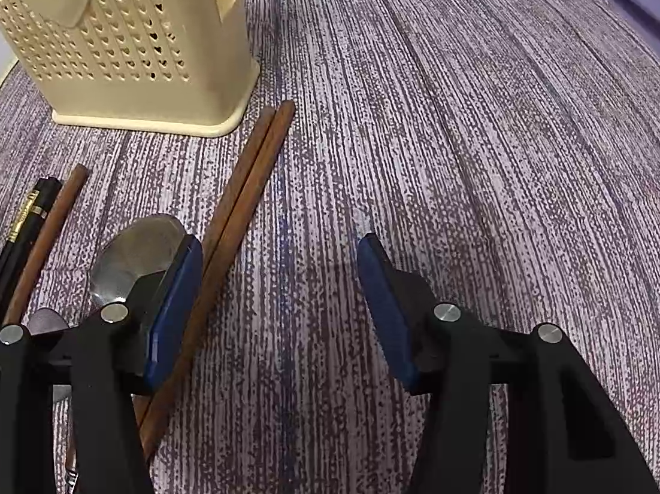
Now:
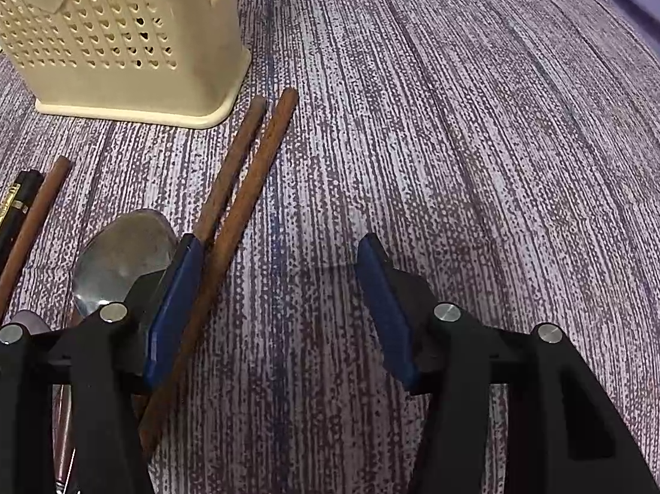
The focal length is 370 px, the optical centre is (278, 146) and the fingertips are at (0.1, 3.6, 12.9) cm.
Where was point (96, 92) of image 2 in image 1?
[112, 103]
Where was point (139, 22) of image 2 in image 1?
[153, 37]
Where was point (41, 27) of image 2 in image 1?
[59, 42]
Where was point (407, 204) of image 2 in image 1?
[409, 206]
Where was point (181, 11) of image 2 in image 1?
[193, 27]
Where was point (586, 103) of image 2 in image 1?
[585, 106]
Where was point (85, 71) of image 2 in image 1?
[101, 83]
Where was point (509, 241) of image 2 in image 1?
[508, 240]
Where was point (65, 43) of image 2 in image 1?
[82, 56]
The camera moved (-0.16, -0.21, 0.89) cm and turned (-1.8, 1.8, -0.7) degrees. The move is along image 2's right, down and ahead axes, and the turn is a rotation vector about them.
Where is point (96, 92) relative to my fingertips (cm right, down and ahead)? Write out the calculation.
Match in image 1: (112, 103)
Lens distortion: too large to triangulate
Estimated depth ~ 17.3 cm
Right of the camera ~ -9.4 cm
Down from the camera ~ -2.8 cm
Offset = (right, down, depth) - fingertips = (-9.4, -2.8, 17.3) - (0.1, 3.6, 12.9) = (-9.5, -6.4, 4.4) cm
Would the fingertips close on that exact spot? no
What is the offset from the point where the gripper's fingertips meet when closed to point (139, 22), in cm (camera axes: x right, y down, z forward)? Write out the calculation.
Match in image 1: (153, 37)
Lens distortion: too large to triangulate
Estimated depth ~ 13.4 cm
Right of the camera ~ -5.5 cm
Down from the camera ~ -4.9 cm
Offset = (right, down, depth) - fingertips = (-5.5, -4.9, 13.4) - (0.1, 3.6, 12.9) = (-5.6, -8.5, 0.5) cm
Would the fingertips close on that exact spot? no
